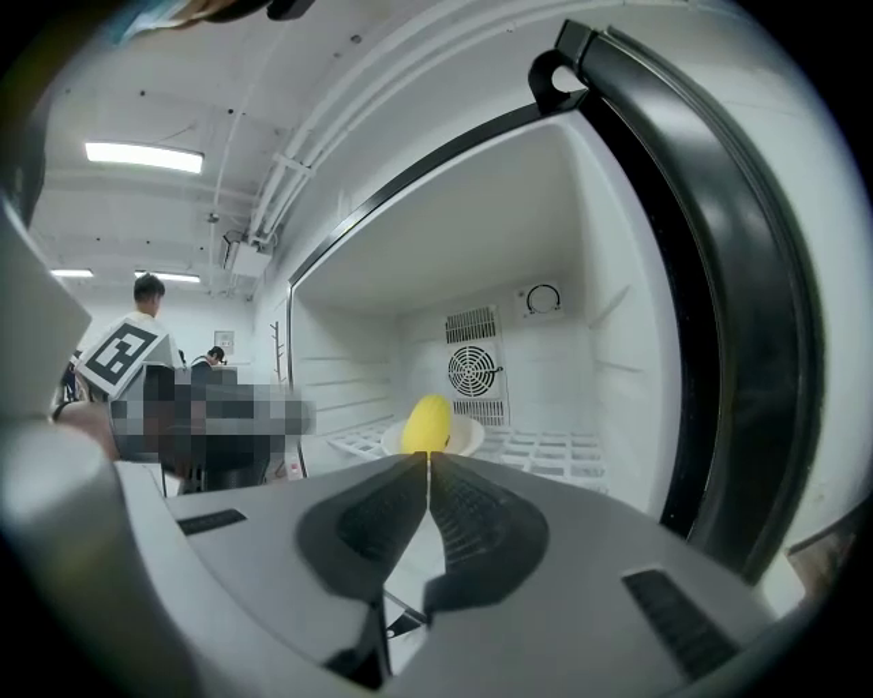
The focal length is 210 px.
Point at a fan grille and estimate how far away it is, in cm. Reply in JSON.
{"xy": [474, 368], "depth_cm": 31.4}
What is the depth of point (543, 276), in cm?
25.9
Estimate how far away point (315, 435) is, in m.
0.281
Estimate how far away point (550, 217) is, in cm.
14.7
